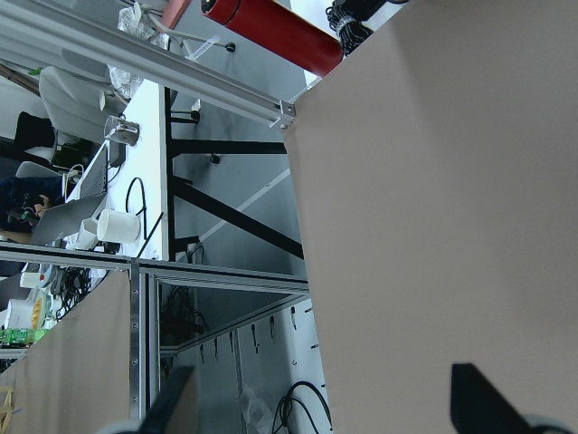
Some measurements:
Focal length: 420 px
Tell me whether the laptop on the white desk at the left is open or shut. The laptop is open.
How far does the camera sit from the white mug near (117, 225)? That's 44.5 inches.
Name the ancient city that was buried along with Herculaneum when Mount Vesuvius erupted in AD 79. Pompeii
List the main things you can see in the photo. There is a large tan board, metal framing, a red cylinder, a white desk with mugs and a laptop, chairs, black cables and a panel with hanging tools.
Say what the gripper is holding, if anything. Nothing, as far as can be seen
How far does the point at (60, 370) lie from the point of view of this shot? 45.3 inches or so.
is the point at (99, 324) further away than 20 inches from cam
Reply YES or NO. YES
